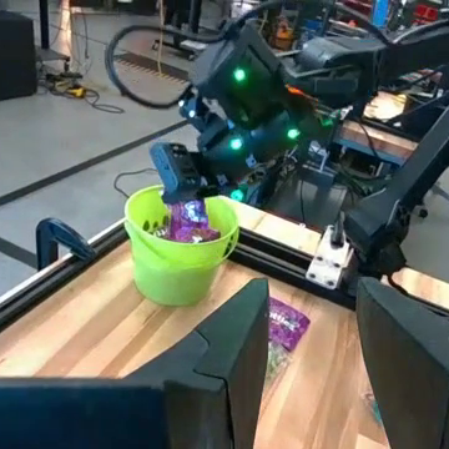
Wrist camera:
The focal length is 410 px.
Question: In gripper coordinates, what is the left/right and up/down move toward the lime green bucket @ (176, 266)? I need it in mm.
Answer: 139 millimetres to the left; 157 millimetres down

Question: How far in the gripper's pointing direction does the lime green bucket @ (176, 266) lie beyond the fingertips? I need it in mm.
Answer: 351 millimetres

